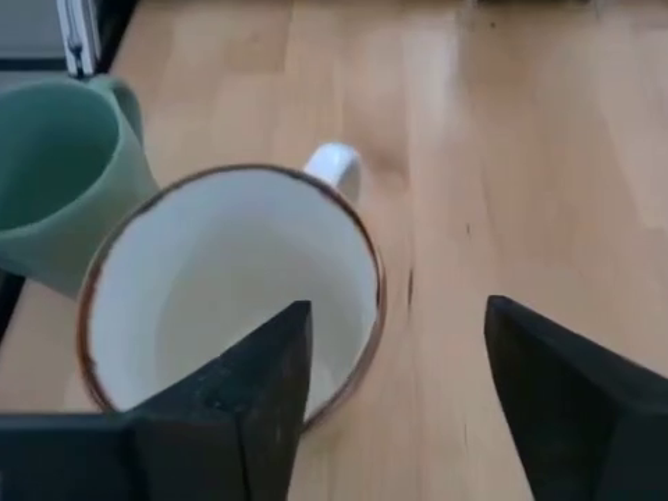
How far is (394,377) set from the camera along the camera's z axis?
0.239 m

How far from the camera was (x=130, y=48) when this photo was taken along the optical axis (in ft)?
1.302

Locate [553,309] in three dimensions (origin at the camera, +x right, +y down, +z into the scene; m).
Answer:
(0.126, 0.034, 0.250)

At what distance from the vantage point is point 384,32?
0.382m

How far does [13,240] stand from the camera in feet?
0.579

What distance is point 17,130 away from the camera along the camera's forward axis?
22.0 cm

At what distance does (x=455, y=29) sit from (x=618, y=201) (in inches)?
7.87

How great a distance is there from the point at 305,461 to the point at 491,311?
16.0 centimetres

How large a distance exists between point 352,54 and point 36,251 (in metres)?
0.281

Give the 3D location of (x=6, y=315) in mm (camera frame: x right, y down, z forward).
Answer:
(-195, 39, 273)

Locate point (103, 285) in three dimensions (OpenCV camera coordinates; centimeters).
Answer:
(-7.3, 1.1, 14.4)

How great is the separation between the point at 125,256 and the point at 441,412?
0.552 ft

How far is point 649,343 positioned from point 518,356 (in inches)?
8.06

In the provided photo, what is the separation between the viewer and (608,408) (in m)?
0.060

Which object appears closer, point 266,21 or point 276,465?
point 276,465

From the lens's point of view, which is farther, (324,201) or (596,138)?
(596,138)

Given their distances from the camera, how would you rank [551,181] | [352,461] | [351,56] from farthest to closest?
[351,56] → [551,181] → [352,461]

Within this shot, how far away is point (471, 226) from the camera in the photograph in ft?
0.924

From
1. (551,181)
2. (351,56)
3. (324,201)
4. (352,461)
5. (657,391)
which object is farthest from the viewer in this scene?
(351,56)

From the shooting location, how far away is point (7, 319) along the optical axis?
0.273 m

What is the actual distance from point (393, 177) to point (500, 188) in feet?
0.236

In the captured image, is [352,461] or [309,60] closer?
[352,461]

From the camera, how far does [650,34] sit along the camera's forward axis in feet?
1.172
